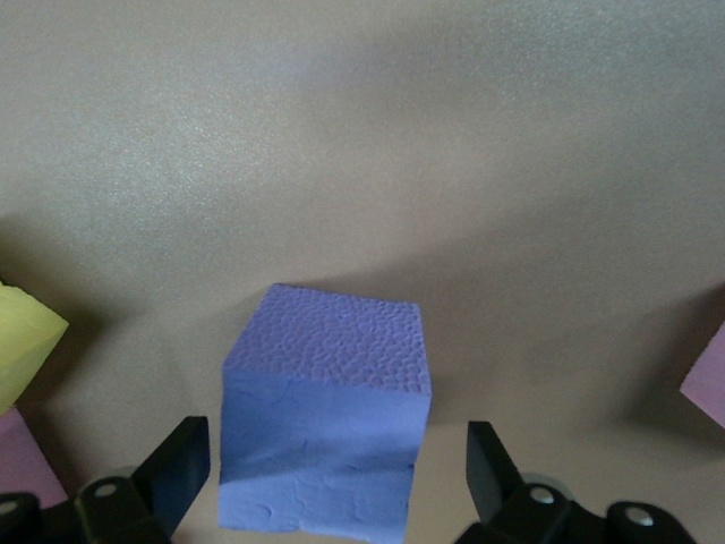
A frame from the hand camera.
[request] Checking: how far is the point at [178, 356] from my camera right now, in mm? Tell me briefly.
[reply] The distance from the camera to the point at [178, 356] is 187 millimetres.
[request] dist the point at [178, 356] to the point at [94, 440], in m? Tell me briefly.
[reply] The 3D distance between the point at [178, 356] and the point at [94, 440] comes to 0.067 metres.
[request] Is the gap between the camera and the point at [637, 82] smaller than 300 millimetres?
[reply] Yes
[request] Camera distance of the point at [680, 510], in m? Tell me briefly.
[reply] The camera sees the point at [680, 510] at a depth of 0.205 metres.
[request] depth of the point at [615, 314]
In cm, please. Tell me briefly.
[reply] From where the picture was taken, the point at [615, 314] is about 17.2 centimetres away.
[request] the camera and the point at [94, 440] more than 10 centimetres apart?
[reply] Yes
